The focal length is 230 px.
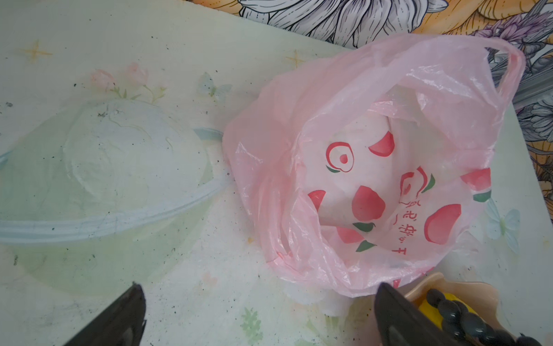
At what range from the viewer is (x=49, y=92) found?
234 mm

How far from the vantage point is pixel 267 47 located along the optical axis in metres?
0.360

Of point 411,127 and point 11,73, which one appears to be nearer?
point 11,73

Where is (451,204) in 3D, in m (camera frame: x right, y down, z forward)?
(0.217, 0.036, 0.308)

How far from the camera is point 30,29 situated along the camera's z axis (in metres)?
0.238

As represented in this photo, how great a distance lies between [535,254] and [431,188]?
12.10 inches

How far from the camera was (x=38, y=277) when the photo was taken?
200 millimetres

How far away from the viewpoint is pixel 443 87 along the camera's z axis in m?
0.301

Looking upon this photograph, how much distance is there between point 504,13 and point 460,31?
5.6 cm

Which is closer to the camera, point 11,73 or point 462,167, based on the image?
point 11,73

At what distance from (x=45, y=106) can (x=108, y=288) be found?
188 mm

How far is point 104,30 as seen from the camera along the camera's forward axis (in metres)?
0.268

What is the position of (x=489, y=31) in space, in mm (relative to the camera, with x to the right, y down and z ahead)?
(378, -237, 435)

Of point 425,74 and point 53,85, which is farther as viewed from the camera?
point 425,74

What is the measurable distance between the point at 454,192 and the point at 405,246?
10.1 centimetres

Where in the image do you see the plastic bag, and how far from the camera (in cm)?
(387, 166), 38.5 cm

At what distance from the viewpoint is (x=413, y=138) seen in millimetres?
417

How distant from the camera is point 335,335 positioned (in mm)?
288
